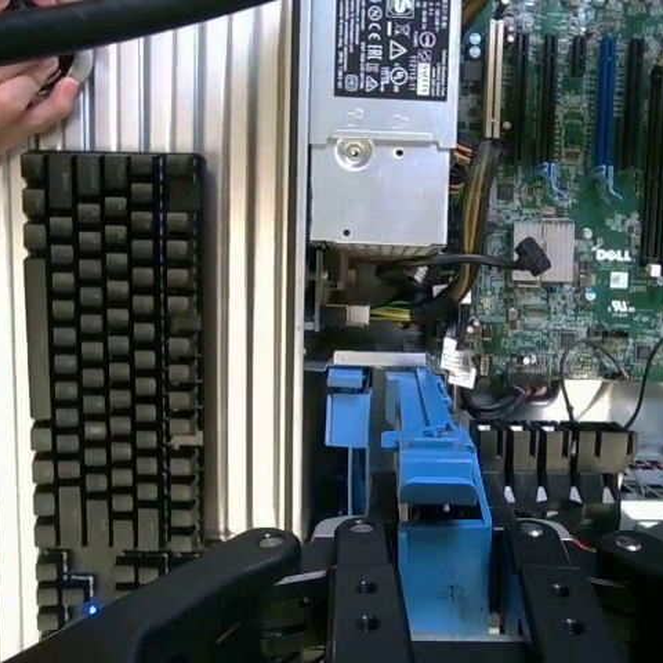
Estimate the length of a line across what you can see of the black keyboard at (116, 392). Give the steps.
Real size ≈ 12.1 cm
Edge pixels: (31, 392), (202, 392)
Size in the image = 202 − 31 = 171 px
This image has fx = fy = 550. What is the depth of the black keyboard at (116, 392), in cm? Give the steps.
Distance = focal length × real size ÷ size in the image = 550 × 12.1 ÷ 171 = 38.9 cm
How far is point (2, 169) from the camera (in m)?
0.40
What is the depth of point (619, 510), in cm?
33.3
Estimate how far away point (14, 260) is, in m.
0.41
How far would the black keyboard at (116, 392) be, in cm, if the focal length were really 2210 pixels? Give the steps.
Distance = focal length × real size ÷ size in the image = 2210 × 12.1 ÷ 171 = 156.4 cm
